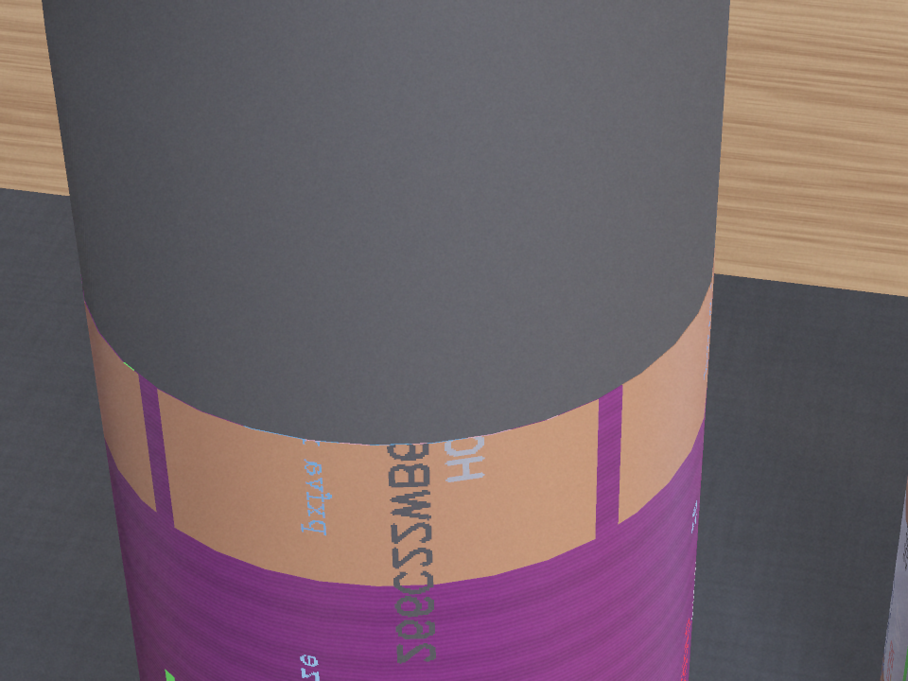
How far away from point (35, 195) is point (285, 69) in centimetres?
34.9

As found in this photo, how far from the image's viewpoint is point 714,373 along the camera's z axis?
0.49 metres

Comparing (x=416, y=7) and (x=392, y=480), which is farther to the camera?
(x=392, y=480)

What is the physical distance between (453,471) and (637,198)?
0.118 feet

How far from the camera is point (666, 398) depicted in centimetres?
25.6

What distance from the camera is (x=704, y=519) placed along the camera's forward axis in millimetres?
454

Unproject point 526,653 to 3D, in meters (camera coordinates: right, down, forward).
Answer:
(0.008, 0.037, 0.263)

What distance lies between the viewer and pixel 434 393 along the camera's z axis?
0.774 ft

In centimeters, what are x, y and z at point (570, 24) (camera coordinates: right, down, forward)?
(1.1, -3.1, 22.0)

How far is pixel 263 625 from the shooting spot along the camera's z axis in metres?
0.26

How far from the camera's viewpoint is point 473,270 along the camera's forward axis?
0.746ft

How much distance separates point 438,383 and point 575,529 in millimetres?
30

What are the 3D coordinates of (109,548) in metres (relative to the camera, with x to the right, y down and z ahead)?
(-0.069, 0.042, 0.451)

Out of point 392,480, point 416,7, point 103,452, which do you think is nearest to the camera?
point 416,7

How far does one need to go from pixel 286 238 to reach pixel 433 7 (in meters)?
0.03

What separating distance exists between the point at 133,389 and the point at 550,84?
0.06 metres

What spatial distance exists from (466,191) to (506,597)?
56mm

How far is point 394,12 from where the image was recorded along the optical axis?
8.45 inches

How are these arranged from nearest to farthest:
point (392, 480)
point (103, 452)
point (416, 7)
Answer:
point (416, 7)
point (392, 480)
point (103, 452)

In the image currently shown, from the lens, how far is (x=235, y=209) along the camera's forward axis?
22.5cm

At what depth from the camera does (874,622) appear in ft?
1.41
